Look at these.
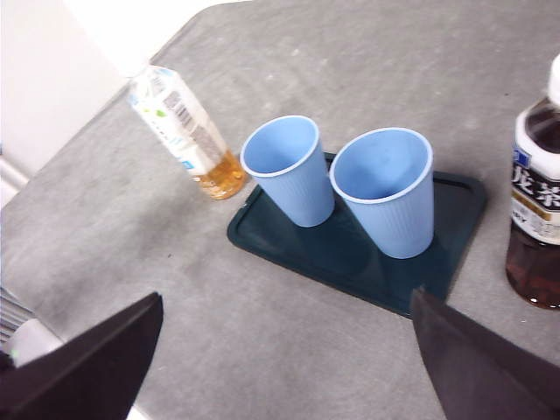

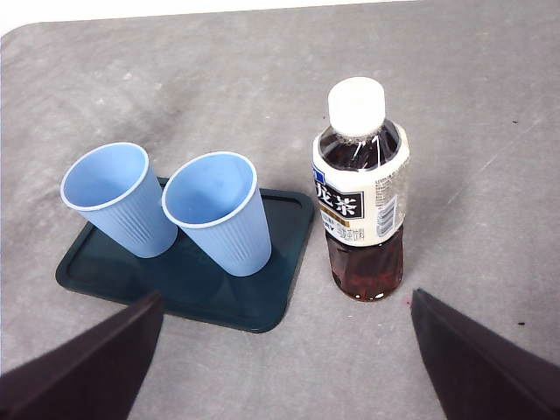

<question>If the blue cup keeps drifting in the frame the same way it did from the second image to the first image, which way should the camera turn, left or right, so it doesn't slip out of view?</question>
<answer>right</answer>
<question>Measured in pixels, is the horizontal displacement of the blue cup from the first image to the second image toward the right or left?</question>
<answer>left</answer>
